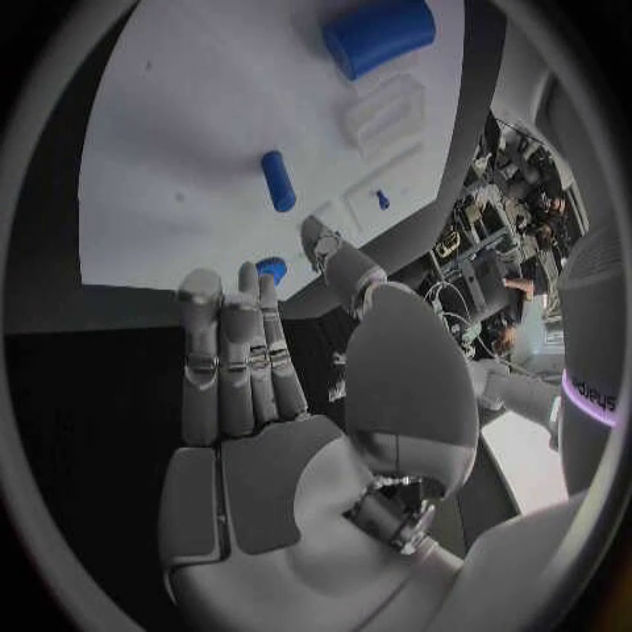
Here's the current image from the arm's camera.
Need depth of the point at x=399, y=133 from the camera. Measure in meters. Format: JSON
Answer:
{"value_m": 0.128}
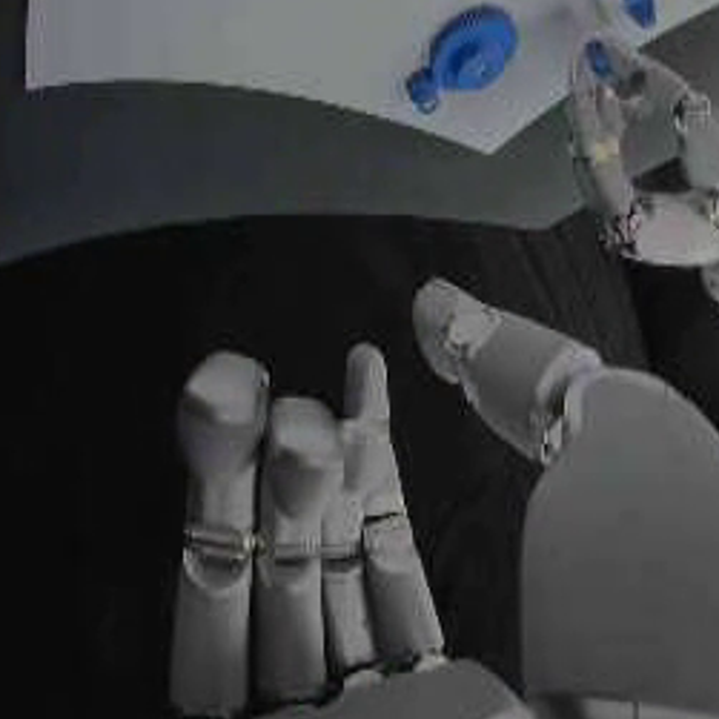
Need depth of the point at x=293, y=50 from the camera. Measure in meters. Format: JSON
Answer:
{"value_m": 0.197}
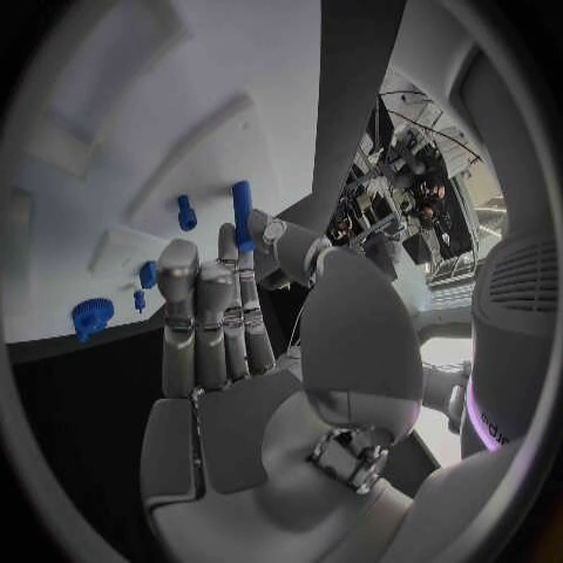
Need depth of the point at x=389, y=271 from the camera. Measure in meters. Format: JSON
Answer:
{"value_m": 1.158}
